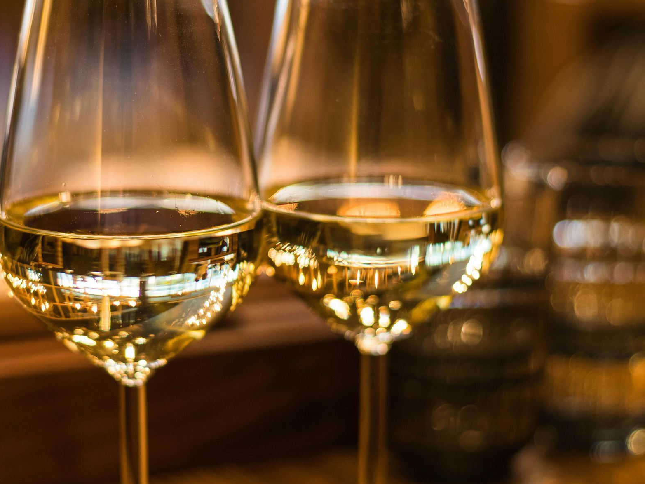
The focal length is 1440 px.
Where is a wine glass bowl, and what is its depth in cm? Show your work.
Location: (379, 251)
Edges: (268, 253), (496, 245)
Apparent span = sqrt((496 - 268)^2 + (253 - 245)^2) = 228 px
Actual span ≈ 8.3 cm
Distance from the camera = focal length * actual span / apparent span = 1440 * 8.3 / 228 = 52.4 cm
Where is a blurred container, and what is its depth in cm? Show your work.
Location: (479, 357)
Edges: (432, 480), (539, 179)
Apparent span = sqrt((539 - 432)^2 + (480 - 179)^2) = 319 px
Actual span ≈ 13.6 cm
Distance from the camera = focal length * actual span / apparent span = 1440 * 13.6 / 319 = 61.4 cm
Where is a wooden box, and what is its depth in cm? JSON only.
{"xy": [75, 409], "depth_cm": 59.7}
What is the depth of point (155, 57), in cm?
47.1
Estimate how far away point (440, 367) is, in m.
0.607
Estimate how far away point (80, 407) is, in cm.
59.8
